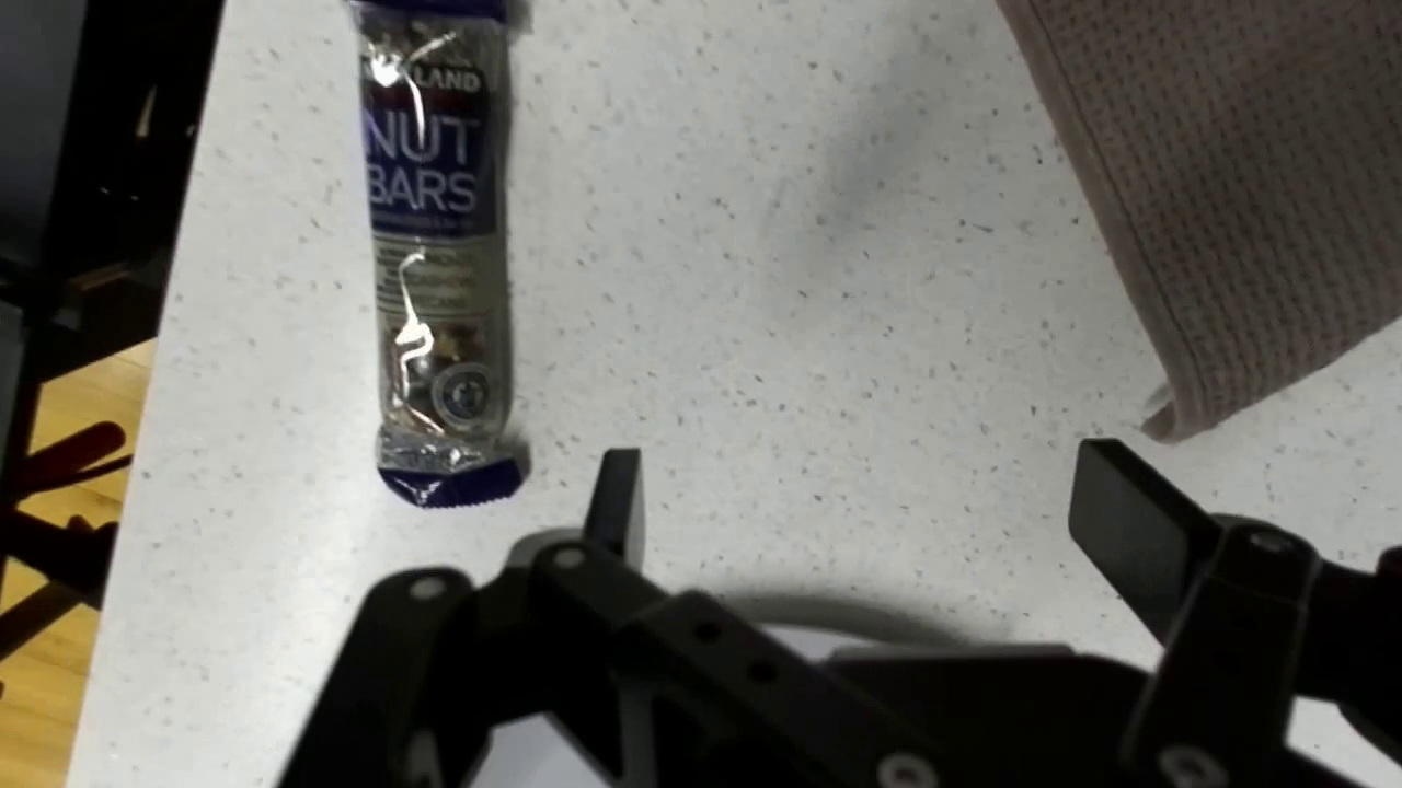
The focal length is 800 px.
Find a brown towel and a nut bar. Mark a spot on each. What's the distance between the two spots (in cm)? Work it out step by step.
Brown towel: pixel (1260, 163), depth ~ 22.3 cm
Nut bar: pixel (434, 241), depth ~ 22.0 cm
Offset across the image ~ 23.1 cm
Depth offset = 22.3 - 22.0 = 0.3 cm
Distance = sqrt(offset across the image**2 + depth offset**2) = sqrt(23.1**2 + 0.3**2) = 23.1 cm
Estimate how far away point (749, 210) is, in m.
0.236
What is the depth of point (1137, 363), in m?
0.251
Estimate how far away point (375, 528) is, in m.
0.272
